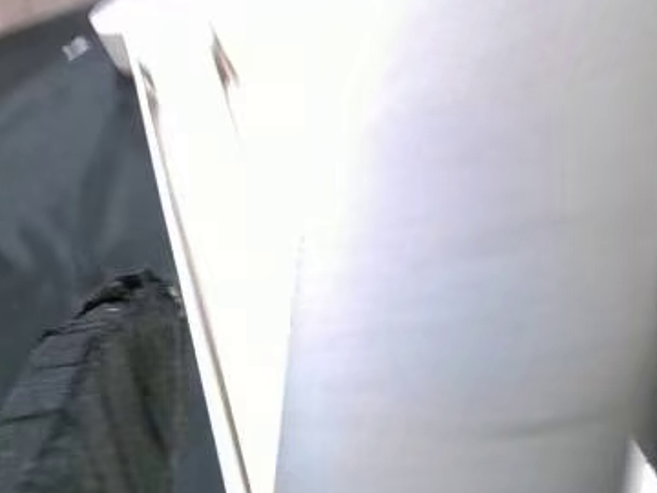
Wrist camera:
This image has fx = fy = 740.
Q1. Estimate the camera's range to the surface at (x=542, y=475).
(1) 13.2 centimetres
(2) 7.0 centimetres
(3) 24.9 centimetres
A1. (2) 7.0 centimetres

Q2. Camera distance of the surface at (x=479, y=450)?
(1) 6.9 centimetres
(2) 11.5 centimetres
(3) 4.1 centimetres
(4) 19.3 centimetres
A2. (1) 6.9 centimetres

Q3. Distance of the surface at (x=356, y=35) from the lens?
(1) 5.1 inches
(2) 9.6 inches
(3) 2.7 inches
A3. (3) 2.7 inches

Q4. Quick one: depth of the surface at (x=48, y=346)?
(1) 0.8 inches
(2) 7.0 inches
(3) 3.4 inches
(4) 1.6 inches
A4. (3) 3.4 inches

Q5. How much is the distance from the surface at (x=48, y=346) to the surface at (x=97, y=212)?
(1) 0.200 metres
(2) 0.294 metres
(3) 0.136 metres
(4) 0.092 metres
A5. (2) 0.294 metres

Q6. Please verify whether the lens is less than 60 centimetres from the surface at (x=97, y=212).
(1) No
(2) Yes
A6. (2) Yes

